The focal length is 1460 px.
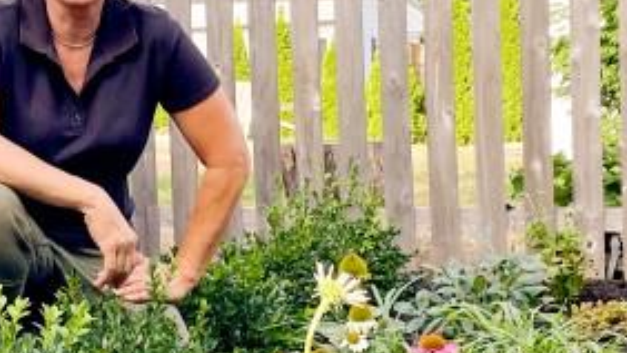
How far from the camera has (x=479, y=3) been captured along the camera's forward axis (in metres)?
5.31

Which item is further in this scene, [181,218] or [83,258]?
[181,218]

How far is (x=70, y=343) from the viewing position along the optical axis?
8.08ft

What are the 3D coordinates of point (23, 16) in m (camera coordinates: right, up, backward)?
(-0.66, 0.37, -3.33)

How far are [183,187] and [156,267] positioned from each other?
261 cm

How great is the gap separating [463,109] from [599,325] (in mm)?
12122

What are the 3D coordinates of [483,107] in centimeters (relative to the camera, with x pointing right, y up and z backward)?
(62, 25, -530)

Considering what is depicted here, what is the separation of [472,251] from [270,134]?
0.88 m

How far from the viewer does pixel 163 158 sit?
1567cm

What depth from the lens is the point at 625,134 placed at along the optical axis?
515 cm

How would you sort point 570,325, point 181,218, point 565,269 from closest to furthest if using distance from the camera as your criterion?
point 570,325 < point 565,269 < point 181,218

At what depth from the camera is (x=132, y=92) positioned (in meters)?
3.36

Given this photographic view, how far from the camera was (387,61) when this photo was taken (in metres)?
5.40

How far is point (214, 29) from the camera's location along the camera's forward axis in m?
5.66

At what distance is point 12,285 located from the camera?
124 inches

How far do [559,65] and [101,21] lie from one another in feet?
13.6

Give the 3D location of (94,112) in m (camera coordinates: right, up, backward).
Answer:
(-0.50, 0.15, -3.32)

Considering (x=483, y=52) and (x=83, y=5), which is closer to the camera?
(x=83, y=5)

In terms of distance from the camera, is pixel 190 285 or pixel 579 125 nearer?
pixel 190 285

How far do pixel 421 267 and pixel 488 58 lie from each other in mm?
796

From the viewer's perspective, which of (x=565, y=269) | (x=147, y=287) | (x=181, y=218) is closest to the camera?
(x=147, y=287)

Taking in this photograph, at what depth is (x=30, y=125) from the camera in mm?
3266

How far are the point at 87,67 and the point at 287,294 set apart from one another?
775 mm
